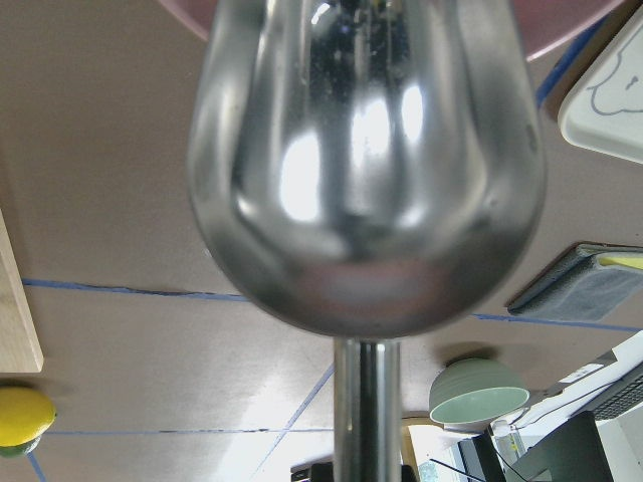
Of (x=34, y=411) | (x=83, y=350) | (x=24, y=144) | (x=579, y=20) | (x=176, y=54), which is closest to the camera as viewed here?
(x=579, y=20)

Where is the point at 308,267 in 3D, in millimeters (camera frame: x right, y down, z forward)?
(-3, 5, 91)

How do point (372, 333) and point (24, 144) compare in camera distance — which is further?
point (24, 144)

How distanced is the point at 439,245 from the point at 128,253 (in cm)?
34.6

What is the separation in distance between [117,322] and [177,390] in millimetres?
184

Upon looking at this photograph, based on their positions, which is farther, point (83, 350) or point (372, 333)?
point (83, 350)

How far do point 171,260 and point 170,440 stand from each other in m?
0.497

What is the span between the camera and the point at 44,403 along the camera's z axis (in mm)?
546

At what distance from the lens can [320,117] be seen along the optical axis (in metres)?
0.087

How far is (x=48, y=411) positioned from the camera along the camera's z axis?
546 mm

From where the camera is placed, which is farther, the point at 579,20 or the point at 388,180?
the point at 579,20

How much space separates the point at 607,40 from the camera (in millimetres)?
280

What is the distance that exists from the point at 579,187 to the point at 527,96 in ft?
1.078

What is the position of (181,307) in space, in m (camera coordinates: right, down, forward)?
(-0.139, 0.067, 0.456)

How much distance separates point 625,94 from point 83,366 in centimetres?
57.3

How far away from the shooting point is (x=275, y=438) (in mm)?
820

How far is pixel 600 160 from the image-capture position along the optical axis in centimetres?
36.1

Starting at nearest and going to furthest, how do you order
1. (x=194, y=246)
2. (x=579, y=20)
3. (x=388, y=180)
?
1. (x=388, y=180)
2. (x=579, y=20)
3. (x=194, y=246)

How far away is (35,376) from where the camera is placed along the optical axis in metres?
0.531

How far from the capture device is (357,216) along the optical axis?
87 mm

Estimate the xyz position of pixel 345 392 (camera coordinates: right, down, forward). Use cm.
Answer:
(0.5, 3.6, 10.8)

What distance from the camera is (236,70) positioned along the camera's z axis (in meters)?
0.096

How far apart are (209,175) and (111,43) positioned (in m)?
0.193
